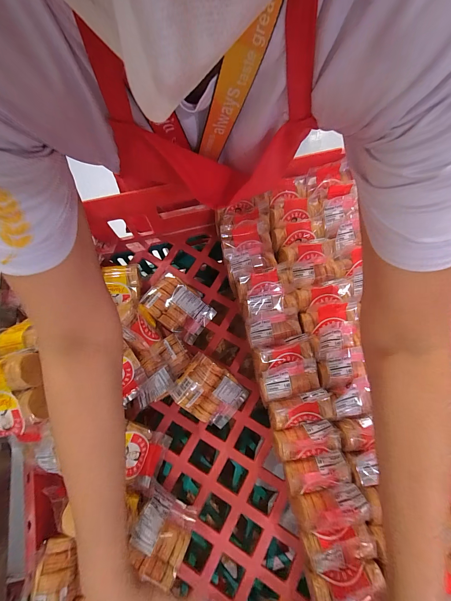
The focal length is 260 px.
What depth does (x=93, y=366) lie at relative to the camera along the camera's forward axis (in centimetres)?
27.1

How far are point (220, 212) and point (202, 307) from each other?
0.179 m

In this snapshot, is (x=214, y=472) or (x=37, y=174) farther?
(x=214, y=472)

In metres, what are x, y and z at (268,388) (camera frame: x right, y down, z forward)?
(0.064, 0.132, 0.390)

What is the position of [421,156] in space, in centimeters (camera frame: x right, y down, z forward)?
(12.3, -9.0, 16.3)

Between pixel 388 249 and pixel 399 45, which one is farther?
pixel 388 249

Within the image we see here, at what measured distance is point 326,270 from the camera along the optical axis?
441mm

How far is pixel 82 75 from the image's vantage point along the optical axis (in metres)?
0.168

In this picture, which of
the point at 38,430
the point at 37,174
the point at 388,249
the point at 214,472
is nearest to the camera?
the point at 37,174

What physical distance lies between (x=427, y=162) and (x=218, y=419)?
1.449 ft

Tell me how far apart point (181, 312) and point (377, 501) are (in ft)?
1.331

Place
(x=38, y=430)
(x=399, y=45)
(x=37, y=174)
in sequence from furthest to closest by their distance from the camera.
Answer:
(x=38, y=430), (x=37, y=174), (x=399, y=45)

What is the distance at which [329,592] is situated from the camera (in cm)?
32.0

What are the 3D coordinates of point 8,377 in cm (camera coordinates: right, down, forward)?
(-25.2, 9.0, 30.2)

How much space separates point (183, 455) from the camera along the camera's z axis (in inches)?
17.41

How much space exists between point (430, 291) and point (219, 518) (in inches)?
22.97

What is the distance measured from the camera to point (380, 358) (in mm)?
271

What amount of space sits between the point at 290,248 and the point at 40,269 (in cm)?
36.1

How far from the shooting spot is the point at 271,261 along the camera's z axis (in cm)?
45.1

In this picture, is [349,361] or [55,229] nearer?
[55,229]

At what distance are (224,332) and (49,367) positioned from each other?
30.2 centimetres

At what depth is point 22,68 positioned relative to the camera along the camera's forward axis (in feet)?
0.490

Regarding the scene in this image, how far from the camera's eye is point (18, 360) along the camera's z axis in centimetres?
30.7
